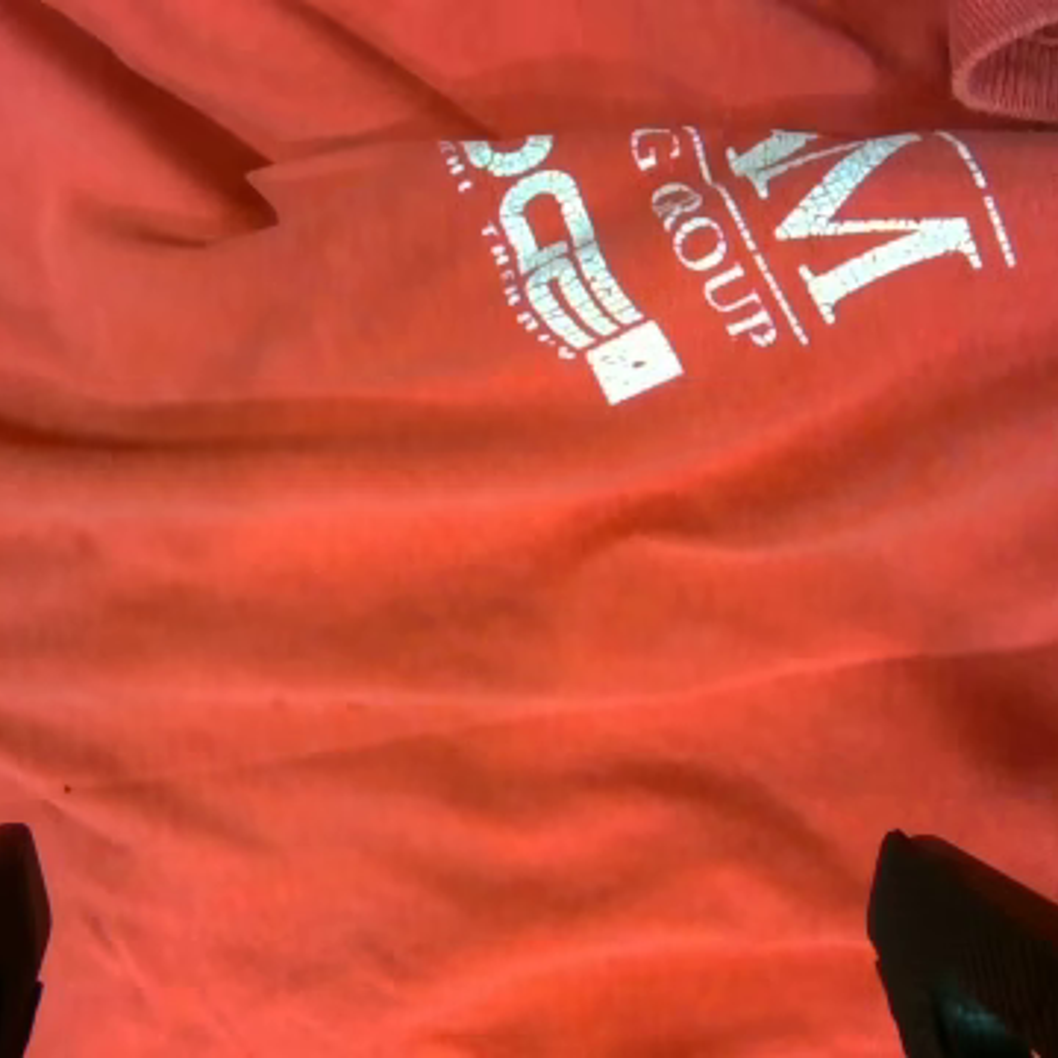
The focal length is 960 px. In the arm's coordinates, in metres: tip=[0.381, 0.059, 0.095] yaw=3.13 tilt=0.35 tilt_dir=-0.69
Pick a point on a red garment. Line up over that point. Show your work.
Red garment: pixel (451, 518)
Going straight down, the gripper lands at: (622, 594)
Gap right in the picture ≈ -0.036 m
Gap up in the picture ≈ 0.014 m
Picture right, in the arm's axes = (cos(yaw), sin(yaw)) = (cos(3.13), sin(3.13)) = (-1.000, 0.012)
Picture up, in the arm's axes = (-sin(yaw), cos(yaw)) = (-0.012, -1.000)
Move = gap right × picture right + gap up × picture up = -0.036 × (-1.000, 0.012) + 0.014 × (-0.012, -1.000) = (0.036, -0.014) m
Goal = tip + move = (0.381, 0.059) + (0.036, -0.014) = (0.417, 0.045) m
Distance to move = √(0.036² + (-0.014)²) = 0.039 m
Lined up before moving (within 0.02 m)? 0.039 ≥ 0.02, so no
